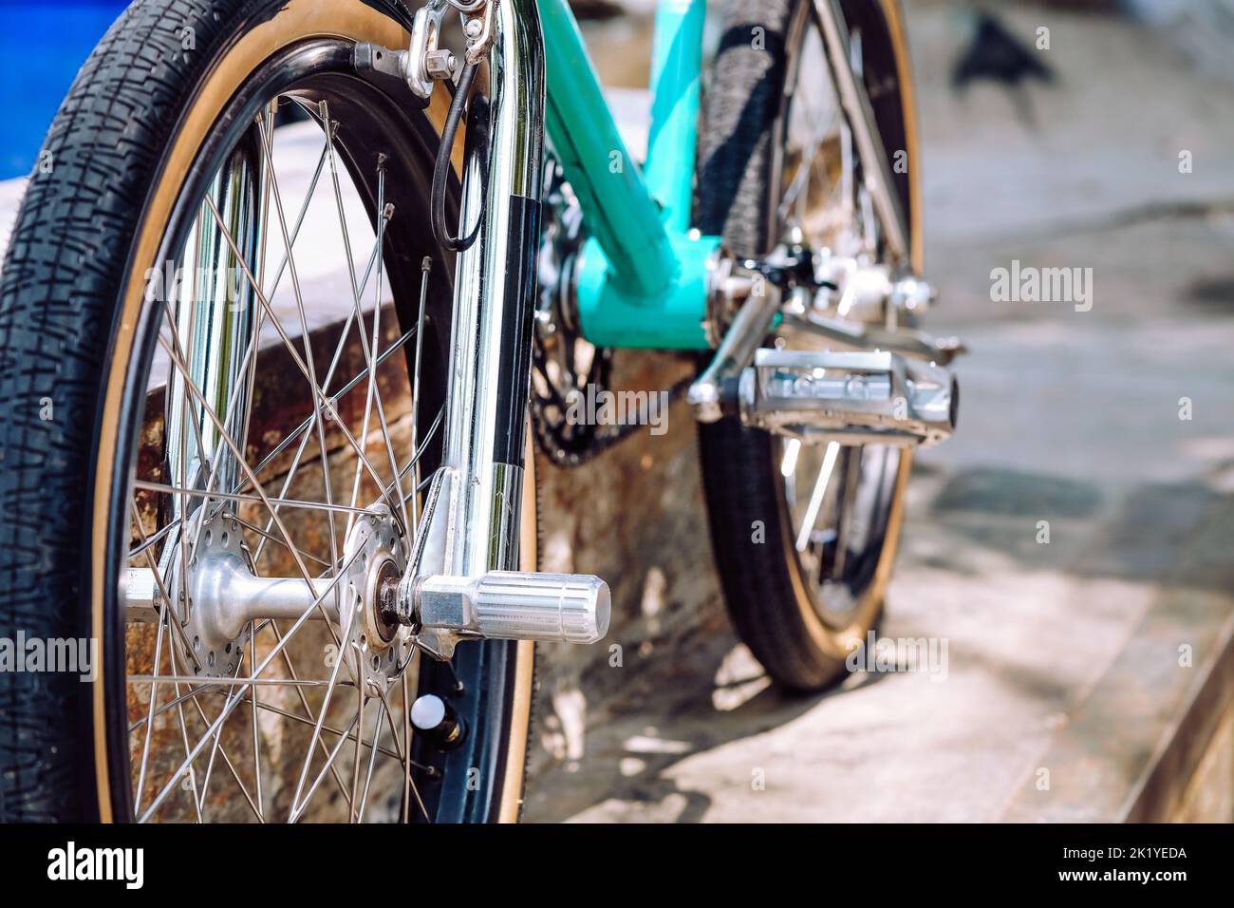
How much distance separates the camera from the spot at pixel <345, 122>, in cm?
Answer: 81.7 centimetres
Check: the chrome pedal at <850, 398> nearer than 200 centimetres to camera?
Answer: yep
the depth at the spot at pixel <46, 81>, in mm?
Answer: 1378 millimetres
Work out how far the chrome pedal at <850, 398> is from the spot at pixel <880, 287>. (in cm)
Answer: 20.5 centimetres
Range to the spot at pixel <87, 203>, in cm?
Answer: 65.6 centimetres
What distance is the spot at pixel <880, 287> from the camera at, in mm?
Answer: 1184 millimetres
